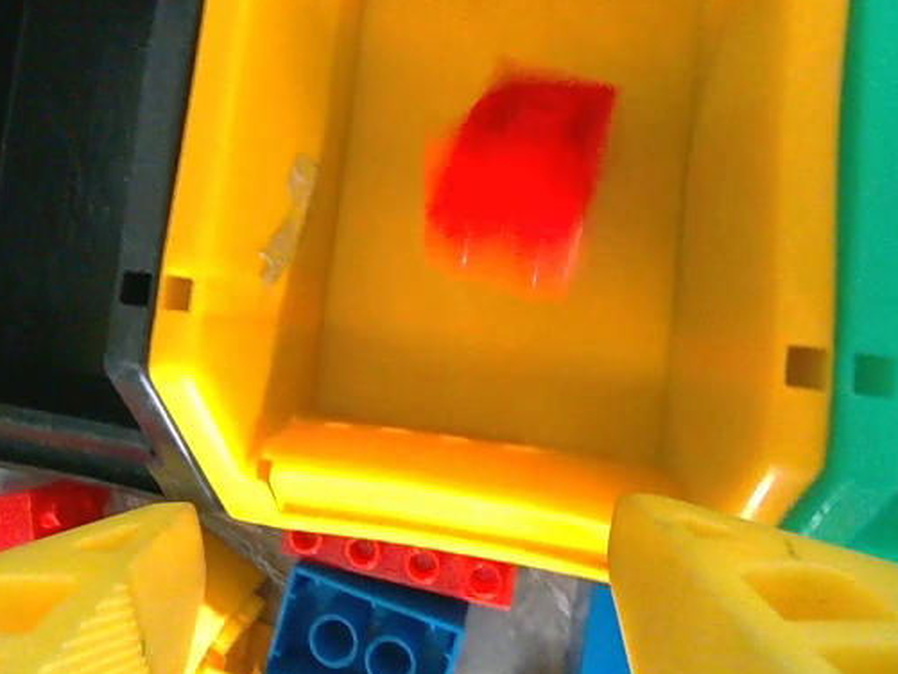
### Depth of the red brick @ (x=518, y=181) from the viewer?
About 0.173 m.

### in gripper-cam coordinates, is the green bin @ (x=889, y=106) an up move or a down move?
Should be up.

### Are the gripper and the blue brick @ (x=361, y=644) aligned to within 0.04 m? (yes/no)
no

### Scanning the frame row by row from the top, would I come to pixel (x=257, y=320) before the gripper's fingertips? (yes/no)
Yes.

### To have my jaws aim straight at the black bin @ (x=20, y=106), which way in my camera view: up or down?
Up, in the image.

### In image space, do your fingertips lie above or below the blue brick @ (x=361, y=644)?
In the shot, the fingertips are above the blue brick @ (x=361, y=644).

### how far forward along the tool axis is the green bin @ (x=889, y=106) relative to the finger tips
Close to 0.047 m.

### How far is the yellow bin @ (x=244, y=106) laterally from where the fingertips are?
About 0.032 m to the left, I think.

